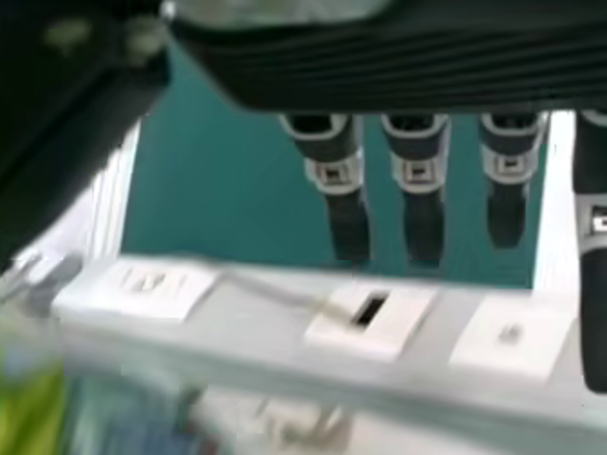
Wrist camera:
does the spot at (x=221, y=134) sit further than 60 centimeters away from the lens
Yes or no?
Yes.

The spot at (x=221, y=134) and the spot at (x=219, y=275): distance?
Around 19.5 centimeters.

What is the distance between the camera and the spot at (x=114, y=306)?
It's 83.0 centimeters away.

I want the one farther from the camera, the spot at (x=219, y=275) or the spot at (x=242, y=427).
It's the spot at (x=219, y=275).

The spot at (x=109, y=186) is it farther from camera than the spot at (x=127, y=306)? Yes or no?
Yes.

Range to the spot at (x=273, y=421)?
31.5 centimeters.

